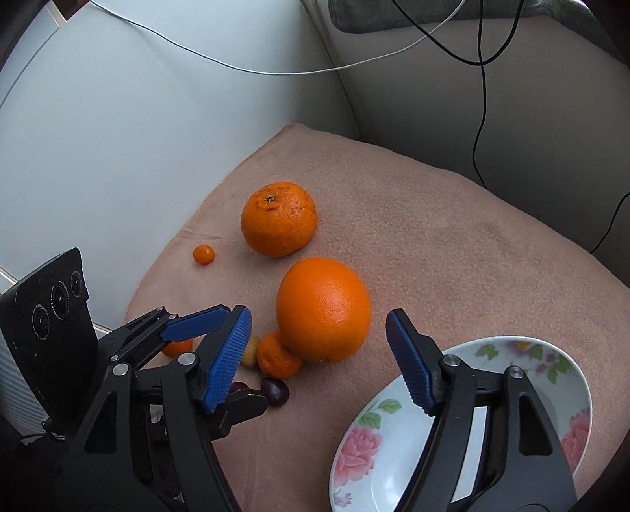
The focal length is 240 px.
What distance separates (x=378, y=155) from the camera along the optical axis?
251 millimetres

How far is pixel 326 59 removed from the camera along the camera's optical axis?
1.101 feet

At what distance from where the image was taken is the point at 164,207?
0.295 m

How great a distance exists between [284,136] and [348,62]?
17.7 centimetres

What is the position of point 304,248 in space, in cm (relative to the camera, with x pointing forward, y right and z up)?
(23.0, -1.1, 0.0)

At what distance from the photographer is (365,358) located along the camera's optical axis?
159 millimetres

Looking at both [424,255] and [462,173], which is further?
[462,173]

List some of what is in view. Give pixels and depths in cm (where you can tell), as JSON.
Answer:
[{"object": "smooth orange", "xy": [324, 310], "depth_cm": 13.6}, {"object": "flowered plate", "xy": [532, 355]}]

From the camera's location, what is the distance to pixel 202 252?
268 mm

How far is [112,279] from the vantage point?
0.271 metres

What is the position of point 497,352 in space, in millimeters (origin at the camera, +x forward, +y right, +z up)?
(102, 105, -60)

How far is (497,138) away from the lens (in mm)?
227

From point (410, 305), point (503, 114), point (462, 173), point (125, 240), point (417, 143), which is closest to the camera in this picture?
point (410, 305)

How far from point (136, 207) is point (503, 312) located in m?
0.417

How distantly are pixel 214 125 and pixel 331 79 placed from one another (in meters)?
0.233

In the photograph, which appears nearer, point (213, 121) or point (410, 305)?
point (410, 305)

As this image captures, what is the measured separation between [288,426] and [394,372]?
0.092 metres

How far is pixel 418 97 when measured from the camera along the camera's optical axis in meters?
0.283
